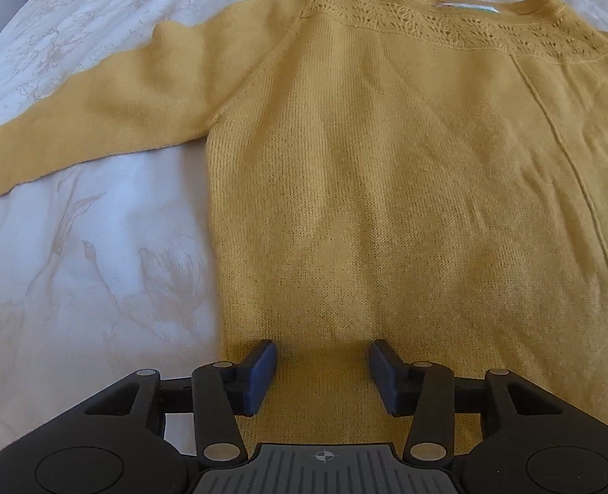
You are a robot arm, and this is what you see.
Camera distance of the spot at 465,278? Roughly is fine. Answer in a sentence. The spot at 465,278 lies at roughly 141 mm from the camera.
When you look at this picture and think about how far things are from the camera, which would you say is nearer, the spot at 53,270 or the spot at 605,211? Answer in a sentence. Between the spot at 53,270 and the spot at 605,211, the one more in the foreground is the spot at 605,211.
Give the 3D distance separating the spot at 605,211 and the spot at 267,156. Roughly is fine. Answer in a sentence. A string stretched from the spot at 605,211 to the spot at 267,156 would measure 191 mm.
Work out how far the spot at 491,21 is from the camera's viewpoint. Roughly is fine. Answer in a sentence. Looking through the camera, the spot at 491,21 is about 215 mm away.
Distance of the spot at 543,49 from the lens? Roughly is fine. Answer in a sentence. Along the camera's viewing axis, the spot at 543,49 is 195 mm out.
